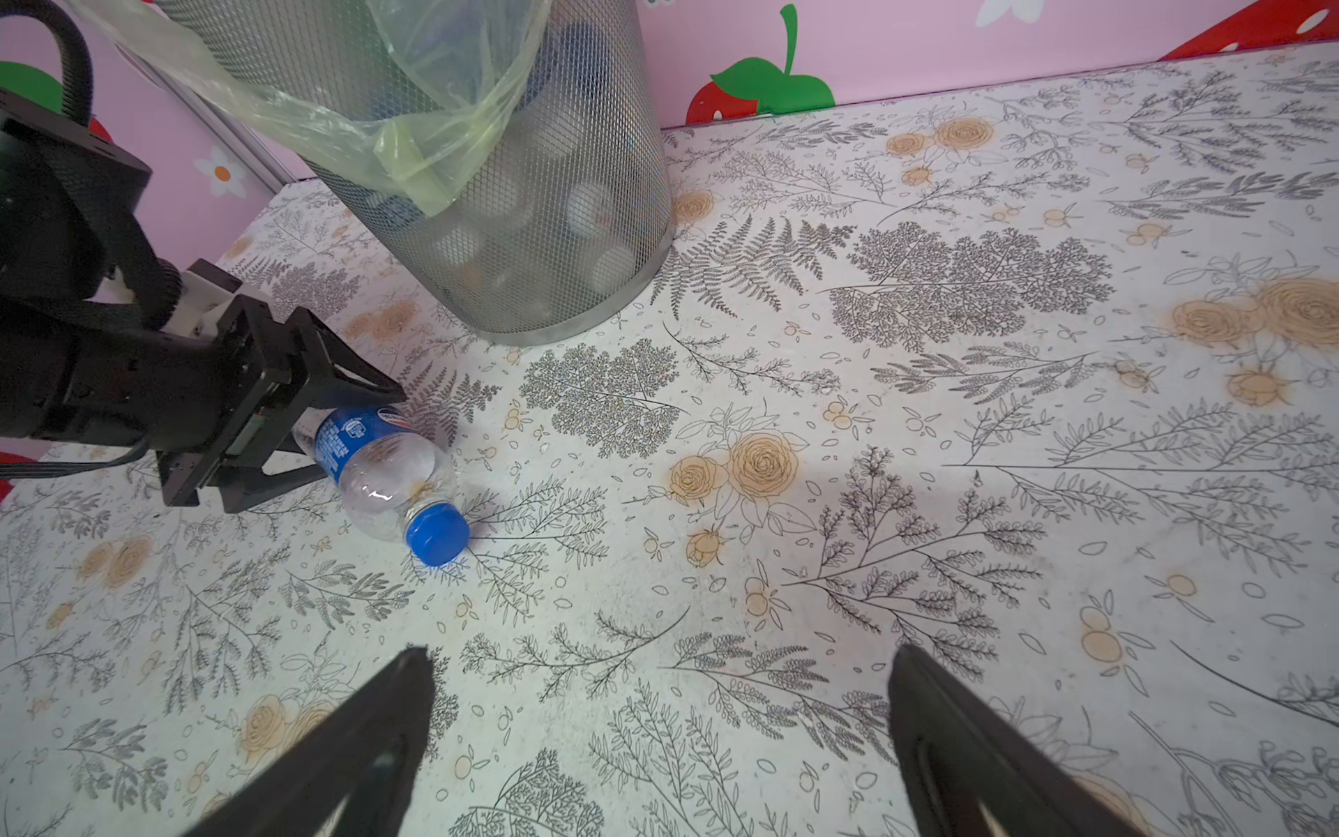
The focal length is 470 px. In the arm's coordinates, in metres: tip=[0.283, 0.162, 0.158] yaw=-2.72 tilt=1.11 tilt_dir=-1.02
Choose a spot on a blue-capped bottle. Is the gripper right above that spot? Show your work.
Blue-capped bottle: at (392, 472)
Where the gripper would land: (742, 726)
Error right in the picture ≈ -0.188 m
Error up in the picture ≈ 0.123 m
Picture right, in the arm's axes = (cos(yaw), sin(yaw)) = (cos(-2.72), sin(-2.72)) = (-0.912, -0.409)
Picture up, in the arm's axes = (-sin(yaw), cos(yaw)) = (0.409, -0.912)
Move = error right × picture right + error up × picture up = -0.188 × (-0.912, -0.409) + 0.123 × (0.409, -0.912) = (0.222, -0.035) m
Goal = tip + move = (0.283, 0.162) + (0.222, -0.035) = (0.505, 0.127) m
Length of the move = √(0.222² + (-0.035)²) = 0.225 m
Lined up (within 0.02 m)? 0.225 ≥ 0.02, so no
